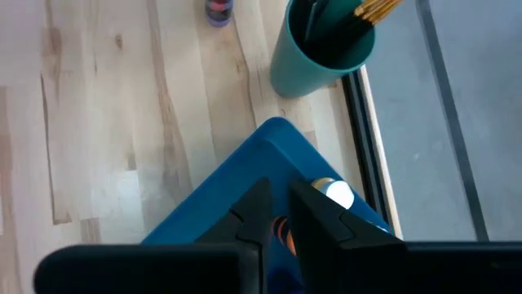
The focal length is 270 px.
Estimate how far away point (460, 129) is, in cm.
142.7
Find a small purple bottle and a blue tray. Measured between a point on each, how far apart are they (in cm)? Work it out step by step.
Small purple bottle: pixel (218, 12), depth ≈ 31.1 cm
Blue tray: pixel (276, 155), depth ≈ 33.0 cm
Difference in the image plane ≈ 18.1 cm
Depth difference = 33.0 − 31.1 = 1.9 cm
Straight-line distance = √(difference in the image plane² + depth difference²) = √(18.1² + 1.9²) = 18.2 cm
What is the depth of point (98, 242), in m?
0.280
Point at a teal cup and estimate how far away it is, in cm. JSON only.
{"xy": [299, 76], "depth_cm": 25.6}
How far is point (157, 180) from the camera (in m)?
0.301
